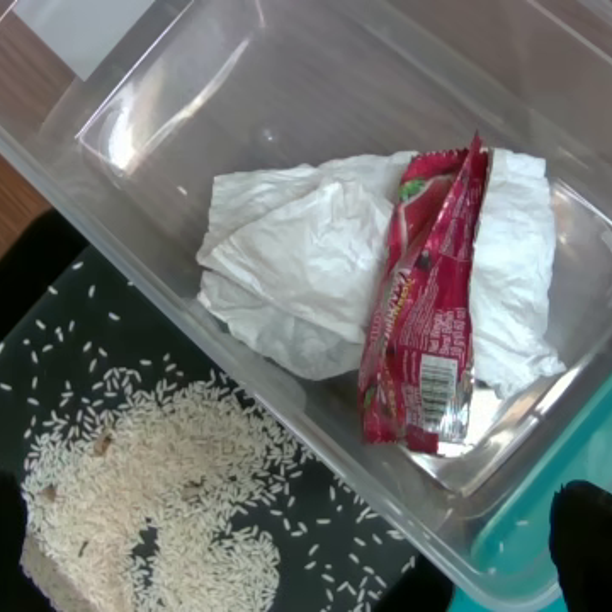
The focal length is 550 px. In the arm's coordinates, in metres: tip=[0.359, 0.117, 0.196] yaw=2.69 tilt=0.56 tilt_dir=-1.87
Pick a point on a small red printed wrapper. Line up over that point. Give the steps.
Small red printed wrapper: at (415, 381)
Going straight down, the gripper lands at: (315, 432)
Offset right in the picture ≈ 0.041 m
Offset up in the picture ≈ 0.017 m
Picture right, in the arm's axes = (cos(yaw), sin(yaw)) = (cos(2.69), sin(2.69)) = (-0.900, 0.436)
Picture up, in the arm's axes = (-sin(yaw), cos(yaw)) = (-0.436, -0.900)
Move = offset right × picture right + offset up × picture up = 0.041 × (-0.900, 0.436) + 0.017 × (-0.436, -0.900) = (-0.044, 0.003) m
Target = tip + move = (0.359, 0.117) + (-0.044, 0.003) = (0.315, 0.120) m
Length of the move = √((-0.044)² + 0.003²) = 0.044 m
Lined up before the move (within 0.02 m)? 0.044 ≥ 0.02, so no
